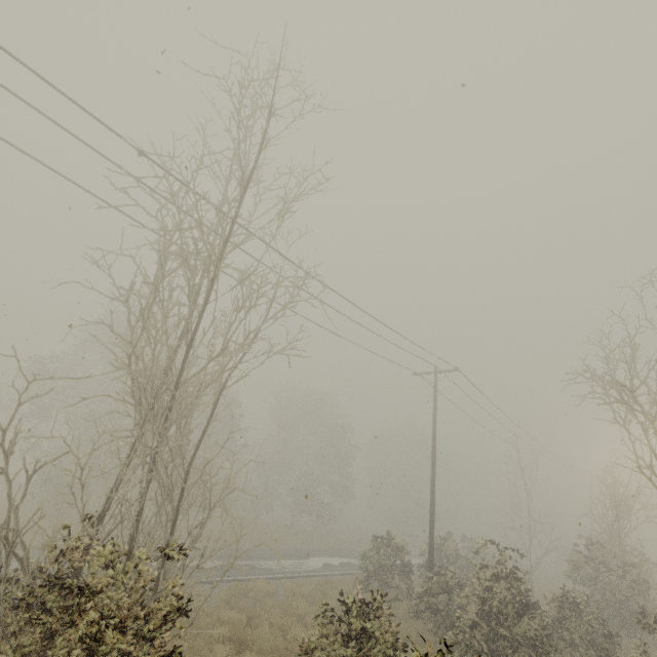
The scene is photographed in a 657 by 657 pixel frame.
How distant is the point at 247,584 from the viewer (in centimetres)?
1459

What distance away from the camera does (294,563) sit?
21156mm

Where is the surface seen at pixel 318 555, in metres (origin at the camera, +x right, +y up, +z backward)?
(-0.73, -17.10, -24.70)

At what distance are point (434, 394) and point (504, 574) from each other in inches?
356

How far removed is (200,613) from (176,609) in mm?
8816

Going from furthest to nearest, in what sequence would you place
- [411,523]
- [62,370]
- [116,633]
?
[411,523], [62,370], [116,633]

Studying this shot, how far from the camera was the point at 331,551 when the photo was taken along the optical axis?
27484 mm

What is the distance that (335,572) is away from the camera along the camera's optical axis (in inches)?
827

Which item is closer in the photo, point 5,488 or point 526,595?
point 526,595

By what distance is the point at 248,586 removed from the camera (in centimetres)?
1448

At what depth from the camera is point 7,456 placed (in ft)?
20.7

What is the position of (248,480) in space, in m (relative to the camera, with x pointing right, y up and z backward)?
(-7.49, -14.36, -30.94)

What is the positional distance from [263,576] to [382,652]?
553 inches

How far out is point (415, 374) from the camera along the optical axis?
66.9 ft

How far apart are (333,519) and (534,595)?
20.7m

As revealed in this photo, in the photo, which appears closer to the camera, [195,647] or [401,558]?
[195,647]

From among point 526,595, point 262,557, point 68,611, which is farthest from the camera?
point 262,557

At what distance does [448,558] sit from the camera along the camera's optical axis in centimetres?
2214

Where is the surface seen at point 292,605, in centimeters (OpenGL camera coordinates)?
(-153, -1161, -1378)

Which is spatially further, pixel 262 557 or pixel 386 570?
pixel 262 557

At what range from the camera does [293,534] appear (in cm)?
3350

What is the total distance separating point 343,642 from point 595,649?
1112 centimetres
